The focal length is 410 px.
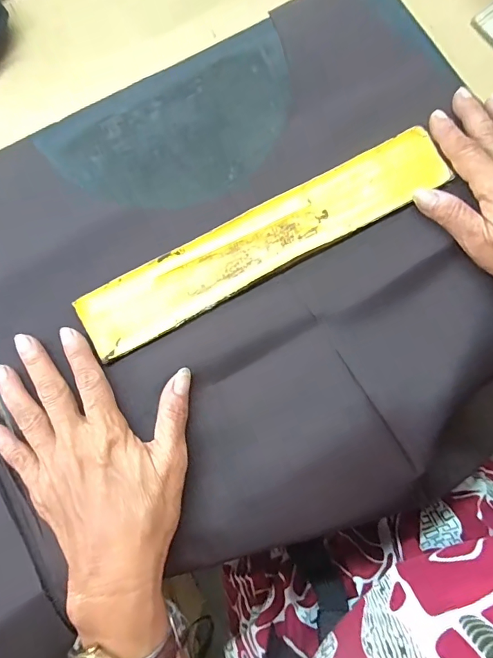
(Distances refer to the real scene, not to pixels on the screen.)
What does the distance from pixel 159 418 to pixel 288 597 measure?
0.206m

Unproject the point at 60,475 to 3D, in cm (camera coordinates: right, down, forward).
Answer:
(-10.4, 8.2, 23.2)

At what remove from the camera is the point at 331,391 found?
266mm

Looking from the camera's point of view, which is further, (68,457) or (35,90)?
(35,90)

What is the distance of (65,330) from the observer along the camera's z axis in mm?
263

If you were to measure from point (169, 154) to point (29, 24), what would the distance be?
0.580 feet

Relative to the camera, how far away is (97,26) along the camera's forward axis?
347mm

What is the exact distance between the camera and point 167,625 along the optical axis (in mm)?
220

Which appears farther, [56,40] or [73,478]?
[56,40]

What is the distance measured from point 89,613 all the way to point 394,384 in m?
0.214

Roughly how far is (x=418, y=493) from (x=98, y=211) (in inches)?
11.43

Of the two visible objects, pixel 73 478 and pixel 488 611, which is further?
pixel 73 478

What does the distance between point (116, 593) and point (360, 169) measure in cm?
29.4

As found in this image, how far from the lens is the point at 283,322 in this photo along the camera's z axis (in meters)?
0.274

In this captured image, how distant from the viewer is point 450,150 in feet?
0.922

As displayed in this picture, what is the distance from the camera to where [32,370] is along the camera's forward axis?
257mm

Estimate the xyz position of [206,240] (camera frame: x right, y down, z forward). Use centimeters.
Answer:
(-2.7, -6.1, 28.2)

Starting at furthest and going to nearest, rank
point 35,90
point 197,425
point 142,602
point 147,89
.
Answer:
point 35,90 > point 147,89 > point 197,425 > point 142,602

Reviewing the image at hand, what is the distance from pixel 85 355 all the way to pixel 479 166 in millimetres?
281

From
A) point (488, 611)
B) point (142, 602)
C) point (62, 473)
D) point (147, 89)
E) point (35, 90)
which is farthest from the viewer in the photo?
point (35, 90)

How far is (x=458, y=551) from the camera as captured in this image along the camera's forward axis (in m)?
0.222

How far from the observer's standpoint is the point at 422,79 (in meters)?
0.305

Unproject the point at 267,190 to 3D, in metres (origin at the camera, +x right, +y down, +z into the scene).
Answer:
(0.015, -0.098, 0.292)
